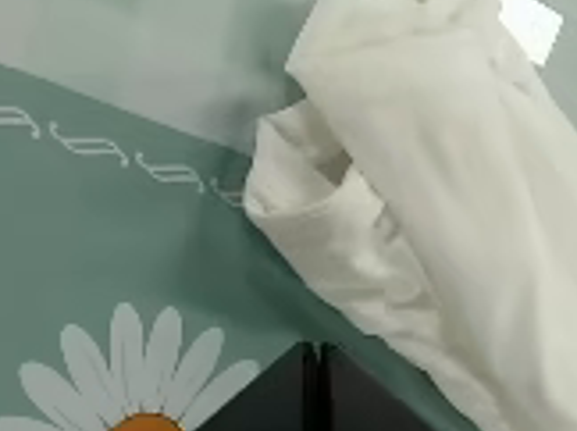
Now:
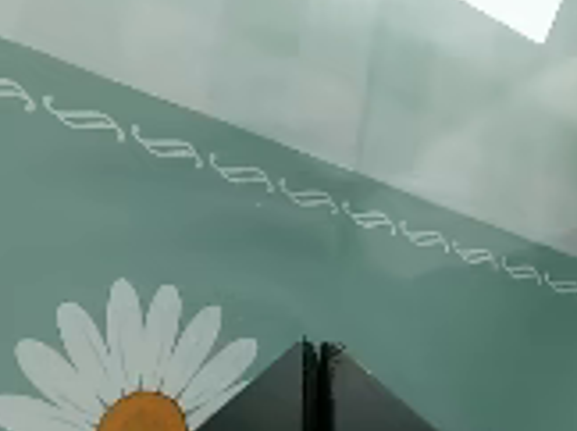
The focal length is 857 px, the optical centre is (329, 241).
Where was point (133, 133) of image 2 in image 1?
[137, 158]
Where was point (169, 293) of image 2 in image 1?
[170, 317]
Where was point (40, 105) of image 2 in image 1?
[46, 132]
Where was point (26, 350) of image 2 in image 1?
[30, 373]
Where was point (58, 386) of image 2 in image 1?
[61, 408]
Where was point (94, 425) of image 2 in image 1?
out of view
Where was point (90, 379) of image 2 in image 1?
[93, 401]
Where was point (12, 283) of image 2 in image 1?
[16, 307]
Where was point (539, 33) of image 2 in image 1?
[539, 55]
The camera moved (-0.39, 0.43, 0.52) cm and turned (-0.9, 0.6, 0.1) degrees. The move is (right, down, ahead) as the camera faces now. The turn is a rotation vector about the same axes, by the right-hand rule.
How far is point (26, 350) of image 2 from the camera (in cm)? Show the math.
Match in image 1: (30, 373)
Lens distortion: small
Without the rotation = (30, 373) rotated by (0.9, -0.6, -0.1) degrees = (21, 360)
Shift in y = 360 - 350 = 10 px
Pixels from centre = 360 - 241 = 119 px
Depth = (focal length · move down - pixels from centre · move ahead) / shift = (857 · 0.43 - 119 · 0.52) / 10 = (368.51 - 61.88) / 10 = 306.63 / 10 = 30.7 cm
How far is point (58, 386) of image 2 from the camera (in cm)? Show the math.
Match in image 1: (61, 408)
Lens distortion: small
Without the rotation = (61, 408) rotated by (0.9, -0.6, -0.1) degrees = (52, 395)
Shift in y = 395 - 386 = 9 px, too small to triangulate
Depth by eye ≈ 30.4 cm
